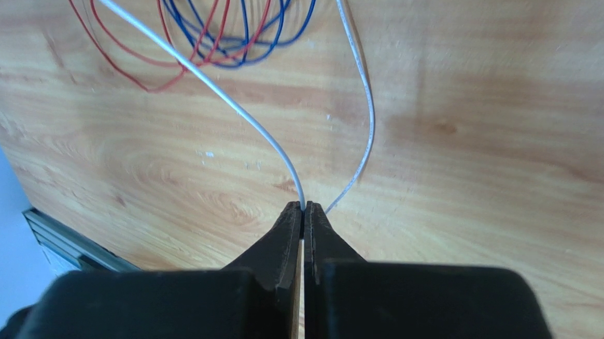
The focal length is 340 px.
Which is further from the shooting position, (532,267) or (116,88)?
(116,88)

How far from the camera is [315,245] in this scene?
0.093 meters

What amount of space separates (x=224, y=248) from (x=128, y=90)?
165 millimetres

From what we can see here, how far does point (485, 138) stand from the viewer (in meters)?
0.151

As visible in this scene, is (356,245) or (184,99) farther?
(184,99)

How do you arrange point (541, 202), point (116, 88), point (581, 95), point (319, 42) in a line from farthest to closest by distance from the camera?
point (116, 88), point (319, 42), point (541, 202), point (581, 95)

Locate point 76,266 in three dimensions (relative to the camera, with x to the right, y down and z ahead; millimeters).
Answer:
(-414, 179, 608)

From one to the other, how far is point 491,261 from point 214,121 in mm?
198

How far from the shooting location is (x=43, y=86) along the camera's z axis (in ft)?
1.227

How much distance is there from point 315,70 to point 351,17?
3.4 cm

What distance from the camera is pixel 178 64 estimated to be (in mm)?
240

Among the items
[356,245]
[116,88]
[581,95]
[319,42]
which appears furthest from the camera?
[116,88]

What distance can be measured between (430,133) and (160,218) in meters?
0.297

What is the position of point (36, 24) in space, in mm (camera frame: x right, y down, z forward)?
(-261, -143, 325)

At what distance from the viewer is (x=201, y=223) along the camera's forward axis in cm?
31.7

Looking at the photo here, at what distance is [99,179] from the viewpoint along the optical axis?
0.402 metres

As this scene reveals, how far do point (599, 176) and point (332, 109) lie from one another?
0.122 meters

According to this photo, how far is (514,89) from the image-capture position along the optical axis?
13.7cm

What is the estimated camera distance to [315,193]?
22.2 cm

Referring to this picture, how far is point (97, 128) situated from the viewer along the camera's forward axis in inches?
13.74

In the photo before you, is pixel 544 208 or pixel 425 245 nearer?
pixel 544 208

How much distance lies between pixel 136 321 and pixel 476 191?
167mm

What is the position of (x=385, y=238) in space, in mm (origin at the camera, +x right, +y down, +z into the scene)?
(52, 43, 207)
